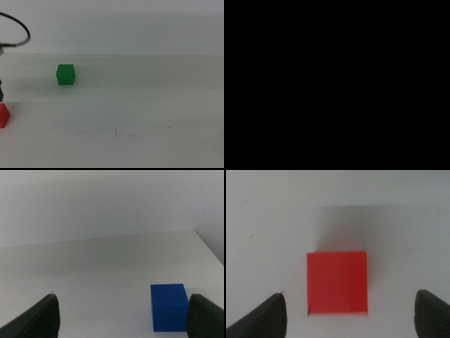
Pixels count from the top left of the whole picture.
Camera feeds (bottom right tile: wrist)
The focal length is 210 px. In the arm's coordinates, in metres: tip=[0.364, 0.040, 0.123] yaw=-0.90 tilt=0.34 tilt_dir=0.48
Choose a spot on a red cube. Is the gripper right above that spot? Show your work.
Red cube: at (337, 282)
Going straight down, the gripper lands at: (343, 288)
Gap right in the picture ~ -0.004 m
Gap up in the picture ~ 0.006 m
Picture right, in the arm's axes = (cos(yaw), sin(yaw)) = (cos(-0.90), sin(-0.90)) = (0.622, -0.783)
Picture up, in the arm's axes = (-sin(yaw), cos(yaw)) = (0.783, 0.622)
Move = gap right * picture right + gap up * picture up = -0.004 * (0.622, -0.783) + 0.006 * (0.783, 0.622) = (0.002, 0.007) m
Goal = tip + move = (0.364, 0.040) + (0.002, 0.007) = (0.366, 0.047) m
Length of the move = sqrt(0.002**2 + 0.007**2) = 0.007 m
Lined up (within 0.02 m)? 0.007 < 0.02, so yes
